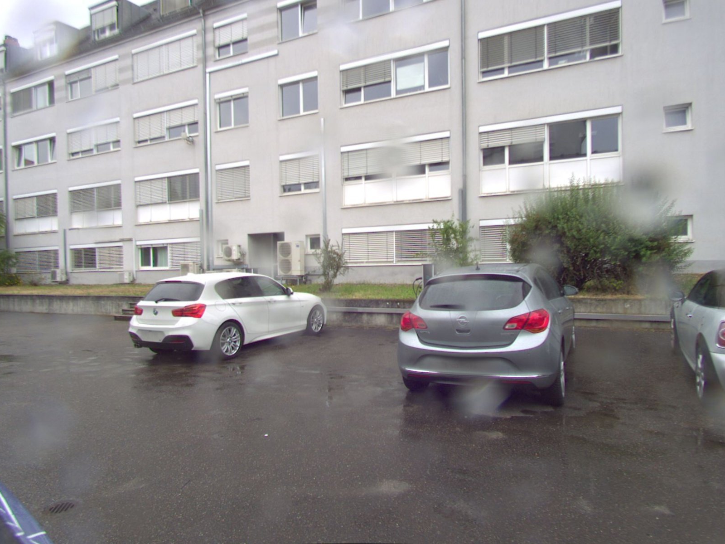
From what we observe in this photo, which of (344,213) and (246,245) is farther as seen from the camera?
(246,245)

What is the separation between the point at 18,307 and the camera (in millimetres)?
17172

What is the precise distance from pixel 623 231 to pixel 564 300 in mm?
4557

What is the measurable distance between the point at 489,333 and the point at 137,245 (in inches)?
857

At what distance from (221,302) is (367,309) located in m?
4.27

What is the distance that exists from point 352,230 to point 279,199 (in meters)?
3.61

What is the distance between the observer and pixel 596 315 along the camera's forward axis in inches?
348

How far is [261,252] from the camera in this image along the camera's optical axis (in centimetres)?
2014

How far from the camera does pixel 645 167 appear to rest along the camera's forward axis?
1316 centimetres

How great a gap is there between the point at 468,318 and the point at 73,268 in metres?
26.2

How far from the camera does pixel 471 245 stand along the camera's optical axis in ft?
46.7

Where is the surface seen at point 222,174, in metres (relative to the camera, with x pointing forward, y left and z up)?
(19.97, 6.20, 4.21)

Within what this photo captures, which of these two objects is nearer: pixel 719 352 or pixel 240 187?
pixel 719 352

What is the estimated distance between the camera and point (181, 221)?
831 inches

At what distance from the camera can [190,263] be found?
20267 millimetres

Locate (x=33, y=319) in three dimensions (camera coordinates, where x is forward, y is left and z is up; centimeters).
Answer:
(1497, 1097, -153)

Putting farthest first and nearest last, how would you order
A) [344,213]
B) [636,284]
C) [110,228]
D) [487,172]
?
[110,228], [344,213], [487,172], [636,284]

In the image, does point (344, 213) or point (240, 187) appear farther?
point (240, 187)

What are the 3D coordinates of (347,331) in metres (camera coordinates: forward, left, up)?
(10.36, 0.34, -1.32)

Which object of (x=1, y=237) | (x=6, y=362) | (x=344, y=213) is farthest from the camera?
(x=1, y=237)

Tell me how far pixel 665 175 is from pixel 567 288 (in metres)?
9.08

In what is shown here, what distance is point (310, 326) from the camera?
9593 millimetres

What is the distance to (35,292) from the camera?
65.4 feet
